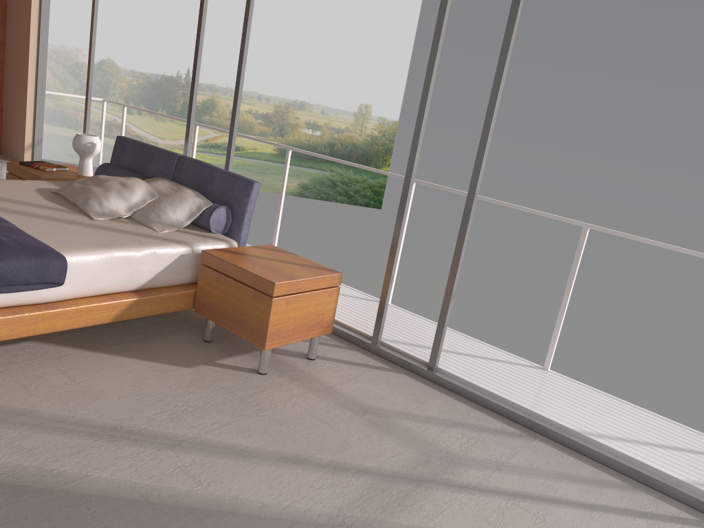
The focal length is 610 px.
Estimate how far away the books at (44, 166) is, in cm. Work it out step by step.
Opposite edges: (19, 161), (68, 170)
Real size ≈ 42.1 cm
Apparent size = √((68 − 19)² + (170 − 161)²) = 50 px
Distance = focal length × real size / apparent size = 610 × 42.1 / 50 = 513.6 cm
